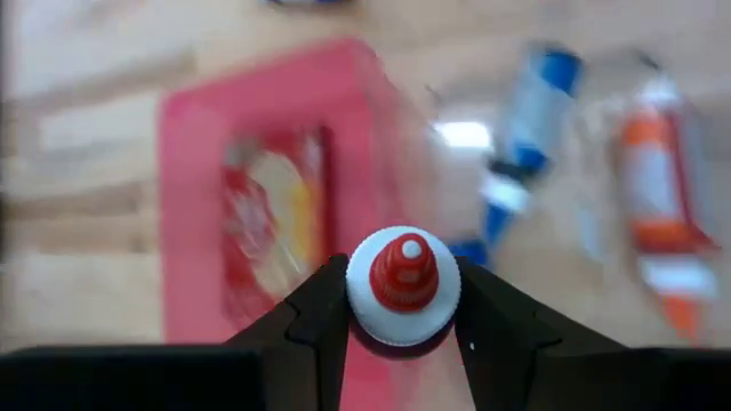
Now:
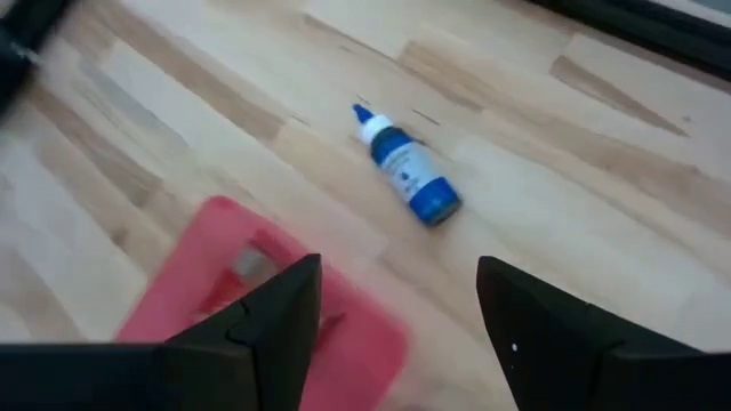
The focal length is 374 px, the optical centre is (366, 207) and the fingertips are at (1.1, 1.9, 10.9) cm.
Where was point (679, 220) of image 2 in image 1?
out of view
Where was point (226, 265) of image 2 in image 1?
[221, 167]
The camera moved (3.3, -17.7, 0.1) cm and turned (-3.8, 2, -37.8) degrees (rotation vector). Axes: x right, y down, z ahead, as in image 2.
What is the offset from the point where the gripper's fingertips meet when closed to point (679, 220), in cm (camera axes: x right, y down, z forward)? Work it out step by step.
Same point in image 1: out of view, so can't triangulate
Depth ≈ 25.1 cm
Right of the camera ≈ 21.3 cm
Down from the camera ≈ 0.9 cm
Offset = (right, down, depth) − fingertips = (21.3, 0.9, 25.1) − (1.1, 1.9, 10.9) = (20.2, -1.0, 14.2) cm
Between the fingers? no
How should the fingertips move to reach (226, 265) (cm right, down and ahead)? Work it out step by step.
Same point in image 1: (221, 167)
Lens distortion: small
With the camera's turn undone = (221, 167) rotated by (3.8, -2, 37.8) degrees = (269, 55)
Parallax in y = 55 − 265 = -210 px
Pixels from centre = 55 − 207 = -152 px
Depth = (focal length × move down − pixels from centre × move ahead) / parallax = (374 × (-17.7) − (-152) × 0.1) / (-210) = (-6619.8 − (-15.2)) / (-210) = -6604.6 / (-210) = 31.5 cm
Right of the camera = (x − centre x) × depth / focal length = (226 − 366) × 31.5 / 374 = -11.8 cm
Down from the camera = (y − centre y) × depth / focal length = (265 − 207) × 31.5 / 374 = 4.9 cm
Offset = (right, down, depth) − fingertips = (-11.8, 4.9, 31.5) − (1.1, 1.9, 10.9) = (-12.9, 3.0, 20.6) cm
Between the fingers? no
